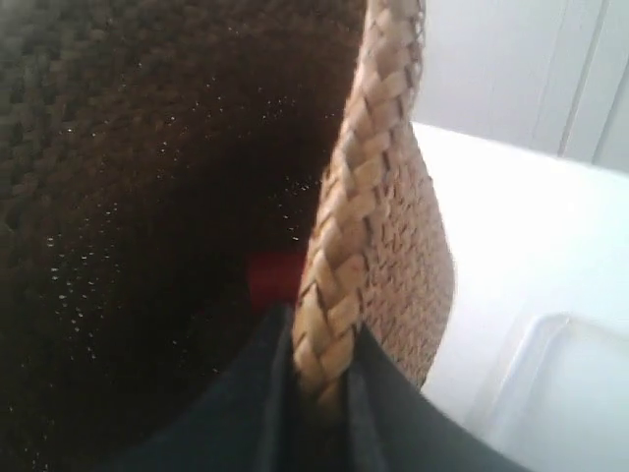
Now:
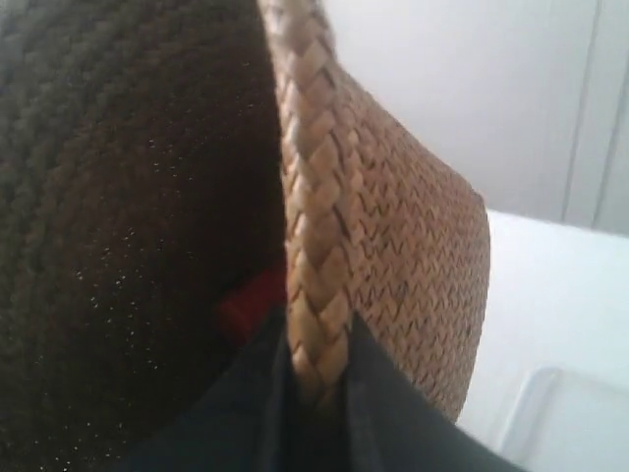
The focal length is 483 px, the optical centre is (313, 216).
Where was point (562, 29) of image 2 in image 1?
out of view
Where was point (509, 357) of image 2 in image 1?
[508, 303]
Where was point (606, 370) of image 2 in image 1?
[621, 322]
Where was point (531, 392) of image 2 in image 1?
[533, 344]
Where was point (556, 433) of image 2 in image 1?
[562, 391]
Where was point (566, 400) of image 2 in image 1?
[574, 354]
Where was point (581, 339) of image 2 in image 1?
[592, 287]
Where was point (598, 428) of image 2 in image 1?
[611, 387]
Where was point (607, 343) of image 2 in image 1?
[622, 293]
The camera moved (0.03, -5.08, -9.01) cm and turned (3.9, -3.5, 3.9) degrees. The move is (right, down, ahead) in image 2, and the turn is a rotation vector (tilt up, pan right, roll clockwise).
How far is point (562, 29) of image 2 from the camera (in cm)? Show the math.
Same point in image 1: out of view, so can't triangulate
Depth ~ 66.0 cm
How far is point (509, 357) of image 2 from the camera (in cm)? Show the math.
Same point in image 1: (508, 303)
Lens distortion: small
Corrected for the turn = (508, 303) rotated by (-3.9, 3.5, -3.9) degrees = (553, 325)
Shift in x = 553 - 509 = 44 px
Pixels from centre = 553 - 313 = 240 px
Depth = (focal length * move right - pixels from centre * move ahead) / shift = (483 * 0.03 - 240 * (-9.01)) / 44 = (14.49 - (-2162.4)) / 44 = 2176.89 / 44 = 49.5 cm
